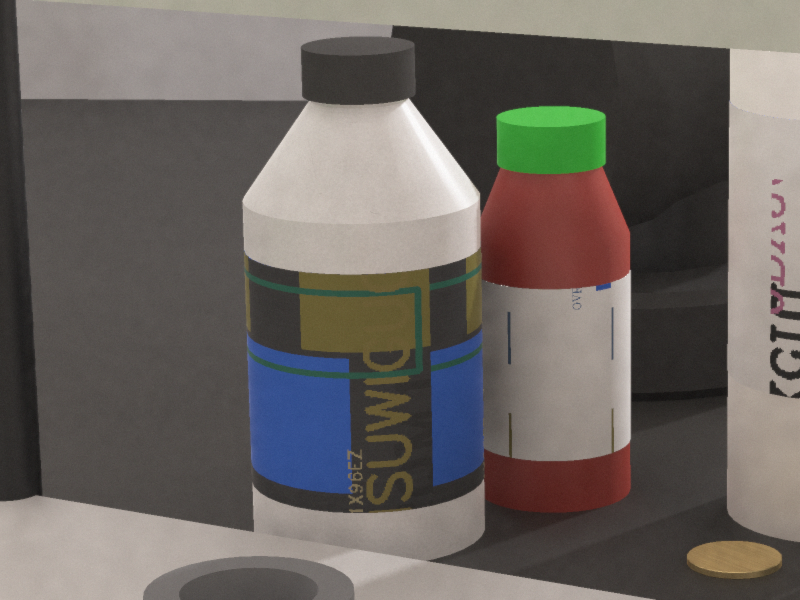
What distance separates the bottle seen at column 555, row 317 from the camera in inches? Reply in plain English. It's roughly 31.7 inches from the lens.
Tell me how far into the scene the coin seen at column 734, row 560 sits, measured from the camera. I need it in inches. Reply in plain English. I'd say 30.4 inches.
I'd like to know the distance between the coin seen at column 734, row 560 and the bottle seen at column 555, row 317. I need it in inches. Reply in plain English. They're about 3.3 inches apart.
Could you estimate how far pixel column 190, row 140 is from the camera in inches? Reply in plain English. About 52.7 inches.
I need to know: is pixel column 305, row 532 over 14 inches from the camera? Write 1 for yes and 0 for no. 1
